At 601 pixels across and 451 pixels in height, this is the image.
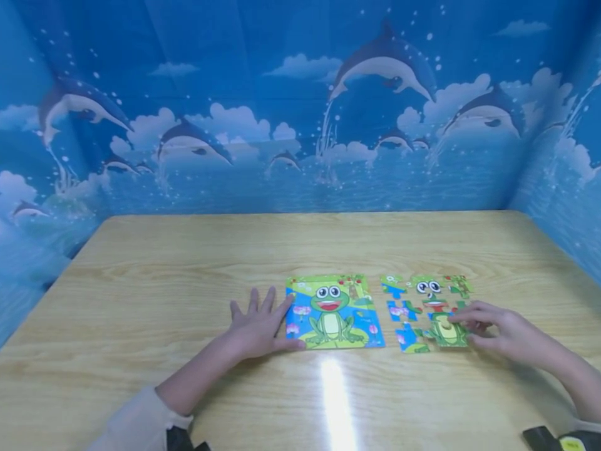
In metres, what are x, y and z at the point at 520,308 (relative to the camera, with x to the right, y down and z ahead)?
(0.365, 0.152, 0.502)

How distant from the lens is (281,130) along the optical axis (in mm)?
581

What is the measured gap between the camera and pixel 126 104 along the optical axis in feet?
1.850

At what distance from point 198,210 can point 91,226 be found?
0.769 ft

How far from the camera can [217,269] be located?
1.889 feet

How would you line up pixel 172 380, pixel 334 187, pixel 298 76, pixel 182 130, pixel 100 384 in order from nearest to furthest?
pixel 172 380 → pixel 100 384 → pixel 298 76 → pixel 182 130 → pixel 334 187

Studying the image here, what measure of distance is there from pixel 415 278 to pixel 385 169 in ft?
0.859

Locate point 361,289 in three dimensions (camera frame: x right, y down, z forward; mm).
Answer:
(110, 126, 535)

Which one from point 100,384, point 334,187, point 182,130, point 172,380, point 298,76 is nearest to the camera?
point 172,380

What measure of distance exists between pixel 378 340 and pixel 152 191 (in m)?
0.581

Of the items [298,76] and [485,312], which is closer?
[485,312]

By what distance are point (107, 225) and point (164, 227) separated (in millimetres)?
132

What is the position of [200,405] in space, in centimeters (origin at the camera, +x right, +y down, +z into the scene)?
(-13.1, 26.0, 38.3)

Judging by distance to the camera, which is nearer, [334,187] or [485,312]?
[485,312]

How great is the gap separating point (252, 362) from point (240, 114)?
0.479 metres

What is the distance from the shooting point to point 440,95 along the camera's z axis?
559 millimetres

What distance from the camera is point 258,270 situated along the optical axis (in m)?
0.574

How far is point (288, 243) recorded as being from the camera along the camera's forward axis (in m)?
0.633

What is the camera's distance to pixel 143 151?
0.619m

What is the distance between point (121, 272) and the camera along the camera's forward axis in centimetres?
56.7

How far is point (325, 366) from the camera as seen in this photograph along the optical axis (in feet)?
1.388

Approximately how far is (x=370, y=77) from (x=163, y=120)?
1.321ft

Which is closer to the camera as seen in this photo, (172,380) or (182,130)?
(172,380)
